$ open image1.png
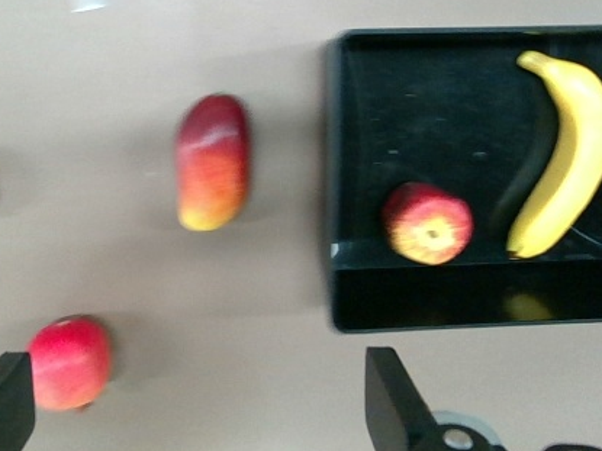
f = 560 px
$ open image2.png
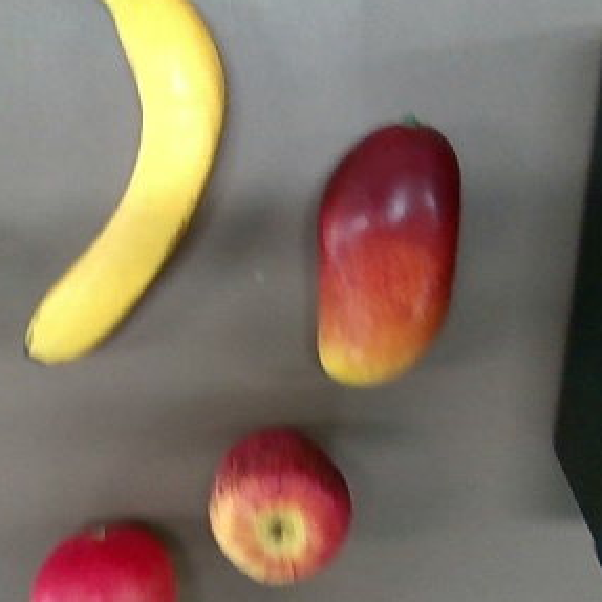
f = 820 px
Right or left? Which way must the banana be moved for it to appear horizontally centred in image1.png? Left
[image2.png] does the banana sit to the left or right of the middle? Left
